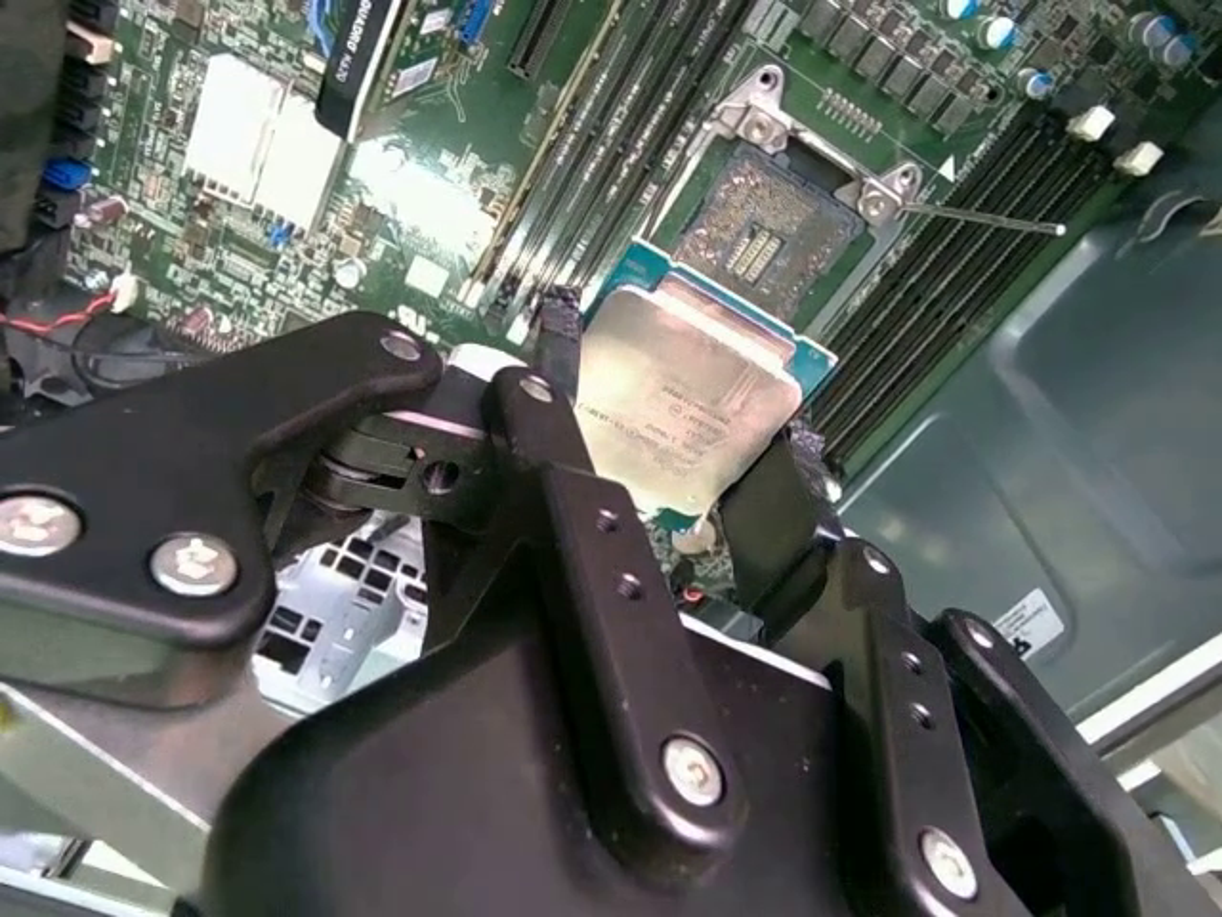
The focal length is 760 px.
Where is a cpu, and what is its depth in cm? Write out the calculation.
Position in the image: (699, 373)
Endpoints: (580, 334), (764, 448)
Size in the image = sqrt((764 - 580)**2 + (448 - 334)**2) = 216 px
Physical size ~ 4.3 cm
Depth = focal length * physical size / size in the image = 760 * 4.3 / 216 = 15.1 cm
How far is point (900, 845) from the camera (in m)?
0.065
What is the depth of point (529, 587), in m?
0.083
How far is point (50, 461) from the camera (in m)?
0.062
